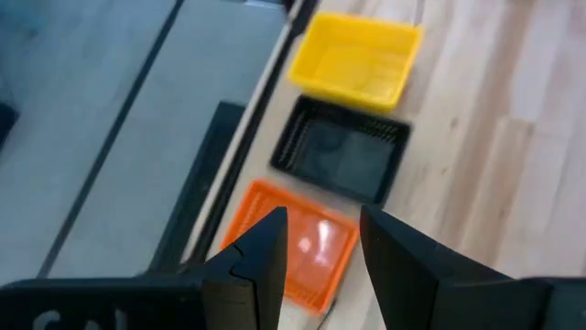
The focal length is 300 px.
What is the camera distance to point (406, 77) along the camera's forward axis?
1.222 feet

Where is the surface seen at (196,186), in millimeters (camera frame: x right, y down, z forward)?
(-294, 54, 874)

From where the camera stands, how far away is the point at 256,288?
0.060m

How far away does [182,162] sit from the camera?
5.400 ft

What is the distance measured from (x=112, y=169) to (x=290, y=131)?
1.756 metres

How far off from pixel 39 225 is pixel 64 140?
0.559m

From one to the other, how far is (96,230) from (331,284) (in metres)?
1.818

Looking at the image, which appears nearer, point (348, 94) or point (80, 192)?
point (348, 94)

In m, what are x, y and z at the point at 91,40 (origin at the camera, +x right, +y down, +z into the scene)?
(-1.515, -0.941, 2.169)

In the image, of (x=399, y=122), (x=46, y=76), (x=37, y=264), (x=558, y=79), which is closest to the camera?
(x=399, y=122)

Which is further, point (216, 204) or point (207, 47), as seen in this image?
point (207, 47)

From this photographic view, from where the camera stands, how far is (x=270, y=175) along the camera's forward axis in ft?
1.538

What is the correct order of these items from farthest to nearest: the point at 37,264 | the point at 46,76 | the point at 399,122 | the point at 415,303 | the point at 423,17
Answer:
the point at 46,76 → the point at 37,264 → the point at 423,17 → the point at 399,122 → the point at 415,303

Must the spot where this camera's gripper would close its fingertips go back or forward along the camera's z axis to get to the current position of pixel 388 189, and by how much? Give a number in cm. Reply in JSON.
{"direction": "forward", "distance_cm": 25.3}

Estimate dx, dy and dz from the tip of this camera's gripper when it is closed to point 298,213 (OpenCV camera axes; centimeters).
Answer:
(-0.6, 4.6, 31.9)

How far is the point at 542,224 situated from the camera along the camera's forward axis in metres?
0.390

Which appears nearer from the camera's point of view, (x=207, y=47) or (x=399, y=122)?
(x=399, y=122)

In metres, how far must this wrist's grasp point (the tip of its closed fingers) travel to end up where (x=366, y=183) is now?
0.317

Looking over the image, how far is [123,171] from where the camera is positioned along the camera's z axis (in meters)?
1.754

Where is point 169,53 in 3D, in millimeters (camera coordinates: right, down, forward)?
(-816, -740, 1908)

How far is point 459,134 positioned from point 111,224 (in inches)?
72.00

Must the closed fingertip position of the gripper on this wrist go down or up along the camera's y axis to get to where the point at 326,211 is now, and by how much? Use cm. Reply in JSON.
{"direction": "down", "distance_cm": 3.5}

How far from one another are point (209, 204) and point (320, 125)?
23.7 cm

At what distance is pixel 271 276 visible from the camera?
75 millimetres

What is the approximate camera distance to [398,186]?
45.2 centimetres

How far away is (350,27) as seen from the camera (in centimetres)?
43.0

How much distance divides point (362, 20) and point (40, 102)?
262.8 cm
